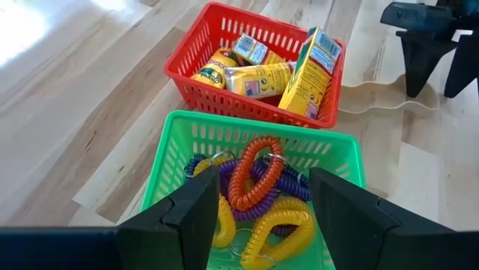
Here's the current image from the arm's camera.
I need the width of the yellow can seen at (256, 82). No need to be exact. 30 mm
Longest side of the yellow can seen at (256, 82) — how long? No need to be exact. 61 mm
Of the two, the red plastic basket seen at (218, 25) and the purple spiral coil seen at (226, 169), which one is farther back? the red plastic basket
